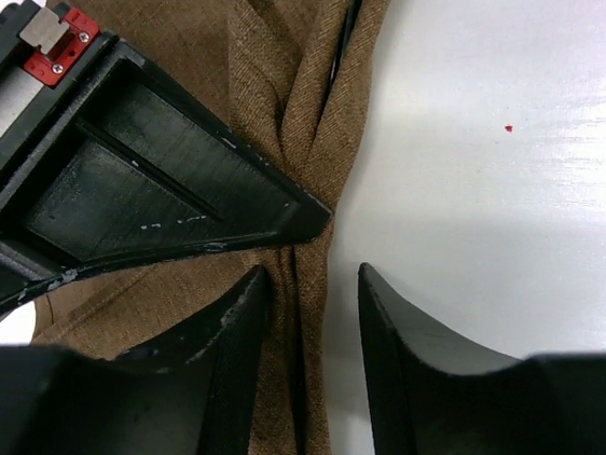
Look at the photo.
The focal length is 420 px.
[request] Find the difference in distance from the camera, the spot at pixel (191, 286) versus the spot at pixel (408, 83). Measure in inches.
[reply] 1.7 inches.
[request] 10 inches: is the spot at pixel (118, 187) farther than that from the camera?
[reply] No.
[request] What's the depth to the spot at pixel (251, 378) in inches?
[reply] 4.5 inches.
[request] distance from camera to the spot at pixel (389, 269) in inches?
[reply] 5.9 inches.
